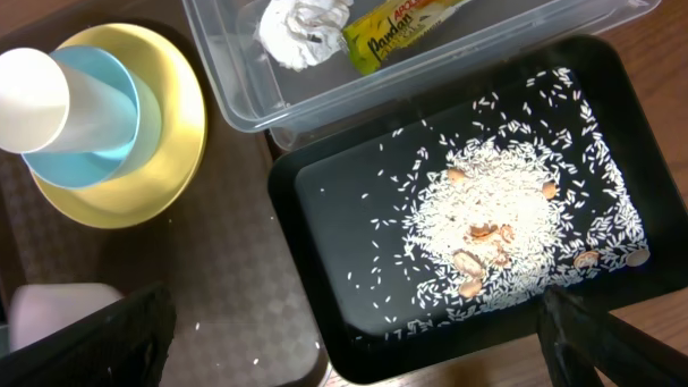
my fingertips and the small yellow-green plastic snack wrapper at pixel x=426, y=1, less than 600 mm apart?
yep
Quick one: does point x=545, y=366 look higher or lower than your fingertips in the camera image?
In the camera image, point x=545, y=366 appears lower than the fingertips.
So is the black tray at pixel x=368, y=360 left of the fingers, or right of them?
The answer is right.
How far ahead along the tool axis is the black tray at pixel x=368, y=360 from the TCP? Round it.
About 14 cm, forward only.
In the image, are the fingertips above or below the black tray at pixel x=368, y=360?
In the image, the fingertips are above the black tray at pixel x=368, y=360.
